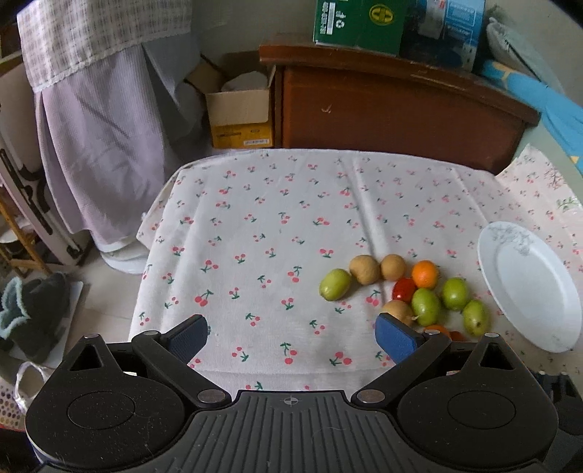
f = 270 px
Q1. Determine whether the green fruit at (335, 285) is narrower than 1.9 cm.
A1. No.

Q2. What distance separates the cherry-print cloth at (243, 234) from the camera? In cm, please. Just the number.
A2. 29.2

